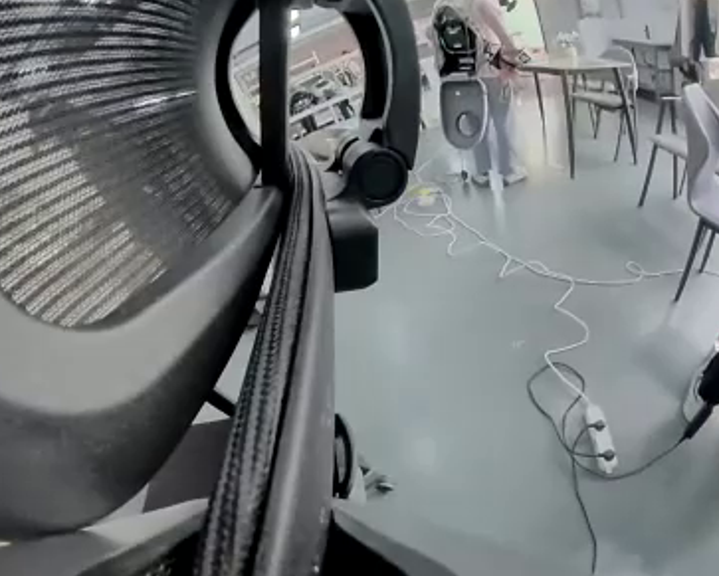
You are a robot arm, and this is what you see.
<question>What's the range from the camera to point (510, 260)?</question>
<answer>It's roughly 1.663 m from the lens.</answer>
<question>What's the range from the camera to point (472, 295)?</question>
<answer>It's roughly 1.508 m from the lens.</answer>
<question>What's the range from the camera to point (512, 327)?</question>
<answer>It's roughly 1.287 m from the lens.</answer>
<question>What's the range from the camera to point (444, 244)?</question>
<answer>It's roughly 1.930 m from the lens.</answer>
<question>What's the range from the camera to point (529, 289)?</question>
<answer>It's roughly 1.450 m from the lens.</answer>
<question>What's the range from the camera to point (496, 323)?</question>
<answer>It's roughly 1.326 m from the lens.</answer>
